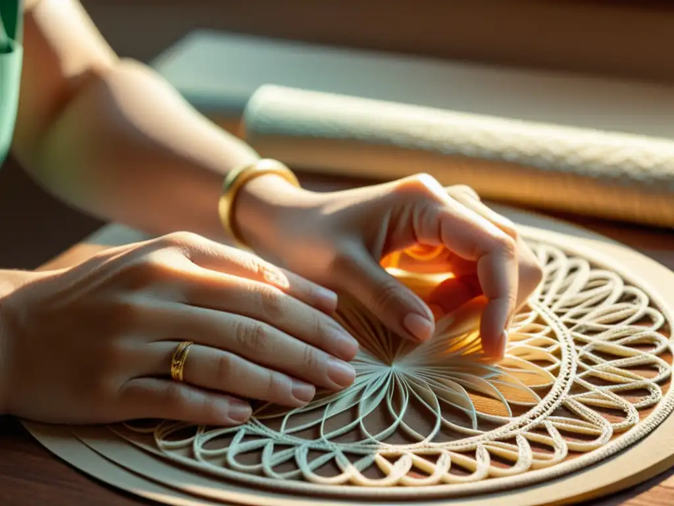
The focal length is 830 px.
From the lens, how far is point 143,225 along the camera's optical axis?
864mm

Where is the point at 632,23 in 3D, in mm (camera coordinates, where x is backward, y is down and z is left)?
(-1273, -353, -455)

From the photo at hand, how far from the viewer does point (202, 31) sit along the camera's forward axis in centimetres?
139

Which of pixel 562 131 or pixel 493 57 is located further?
pixel 493 57

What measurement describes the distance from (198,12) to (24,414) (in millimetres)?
1097

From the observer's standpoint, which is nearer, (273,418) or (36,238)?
(273,418)

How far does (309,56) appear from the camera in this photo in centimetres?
131

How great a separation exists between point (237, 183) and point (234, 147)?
0.06 m

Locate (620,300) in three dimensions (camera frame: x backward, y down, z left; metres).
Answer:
(-0.74, 0.04, -0.25)

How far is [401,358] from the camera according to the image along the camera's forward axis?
67 centimetres

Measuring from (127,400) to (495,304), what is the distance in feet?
0.95

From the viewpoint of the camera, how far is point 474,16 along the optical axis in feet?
4.43

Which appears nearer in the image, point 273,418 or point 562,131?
point 273,418

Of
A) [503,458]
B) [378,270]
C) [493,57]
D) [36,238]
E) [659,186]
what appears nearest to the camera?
[503,458]

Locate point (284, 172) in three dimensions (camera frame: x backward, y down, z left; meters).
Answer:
(-0.84, -0.08, 0.05)

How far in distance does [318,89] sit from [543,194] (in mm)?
407

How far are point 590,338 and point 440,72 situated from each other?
0.66 metres

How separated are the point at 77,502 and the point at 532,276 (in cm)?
39

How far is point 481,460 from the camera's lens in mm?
551

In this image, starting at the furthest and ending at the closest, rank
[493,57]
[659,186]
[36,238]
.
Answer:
[36,238], [493,57], [659,186]

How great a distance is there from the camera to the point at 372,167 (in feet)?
3.17

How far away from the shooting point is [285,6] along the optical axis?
4.79 feet

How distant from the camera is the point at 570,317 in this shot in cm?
72
